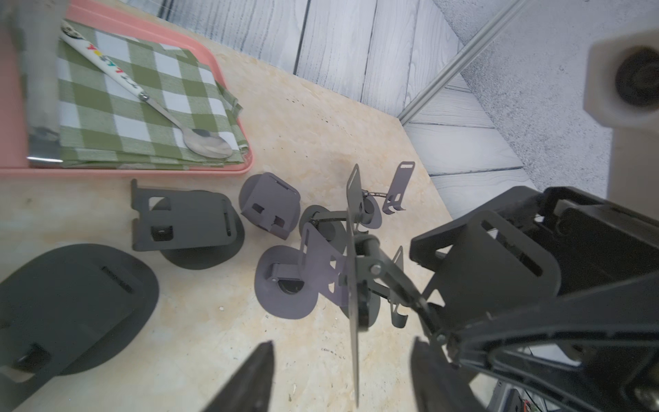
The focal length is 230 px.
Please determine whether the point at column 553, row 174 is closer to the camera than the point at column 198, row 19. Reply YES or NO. NO.
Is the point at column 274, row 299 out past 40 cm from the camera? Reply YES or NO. NO.
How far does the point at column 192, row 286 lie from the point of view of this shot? 21.2 cm.
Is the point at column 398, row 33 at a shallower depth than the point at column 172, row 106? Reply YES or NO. NO.
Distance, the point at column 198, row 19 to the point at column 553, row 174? 82.0 cm.
